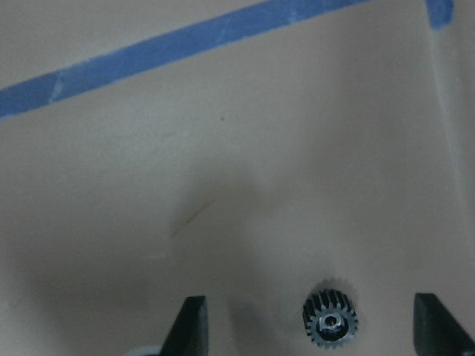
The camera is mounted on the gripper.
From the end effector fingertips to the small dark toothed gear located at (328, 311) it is 0.01 metres.
